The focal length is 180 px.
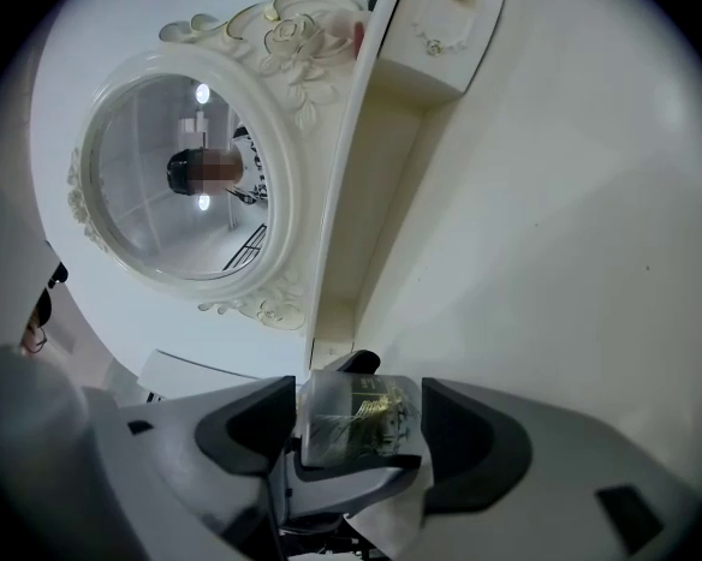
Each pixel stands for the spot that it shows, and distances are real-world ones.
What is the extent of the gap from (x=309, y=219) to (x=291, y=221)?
0.093 feet

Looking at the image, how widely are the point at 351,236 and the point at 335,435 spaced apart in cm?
25.8

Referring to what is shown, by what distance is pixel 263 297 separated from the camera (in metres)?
0.409

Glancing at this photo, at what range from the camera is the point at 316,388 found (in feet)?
0.311

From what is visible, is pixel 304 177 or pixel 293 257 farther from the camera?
pixel 293 257

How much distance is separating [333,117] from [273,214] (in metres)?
0.165

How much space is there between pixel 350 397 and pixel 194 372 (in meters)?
1.307

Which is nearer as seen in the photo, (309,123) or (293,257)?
(309,123)

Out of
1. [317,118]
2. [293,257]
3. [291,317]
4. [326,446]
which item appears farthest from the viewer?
[291,317]

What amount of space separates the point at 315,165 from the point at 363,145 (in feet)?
0.237

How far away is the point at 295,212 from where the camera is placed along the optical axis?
26.2cm

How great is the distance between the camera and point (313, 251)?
0.323 meters

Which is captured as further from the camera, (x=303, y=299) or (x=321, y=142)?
(x=303, y=299)

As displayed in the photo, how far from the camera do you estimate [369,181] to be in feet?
0.767

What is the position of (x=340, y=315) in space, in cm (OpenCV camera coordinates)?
(-2.2, 7.4, 38.1)

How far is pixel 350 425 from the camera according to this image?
3.15 inches

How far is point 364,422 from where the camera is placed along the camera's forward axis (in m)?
0.081

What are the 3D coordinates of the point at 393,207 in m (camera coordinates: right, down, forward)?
(0.062, -0.108, 0.252)

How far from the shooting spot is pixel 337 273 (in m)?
0.329

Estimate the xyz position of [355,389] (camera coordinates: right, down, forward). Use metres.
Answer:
(0.002, 0.063, 0.094)

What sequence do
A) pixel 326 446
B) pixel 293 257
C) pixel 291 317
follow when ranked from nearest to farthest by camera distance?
pixel 326 446, pixel 293 257, pixel 291 317

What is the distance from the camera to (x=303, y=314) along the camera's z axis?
1.430 feet

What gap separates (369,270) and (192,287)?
474 millimetres
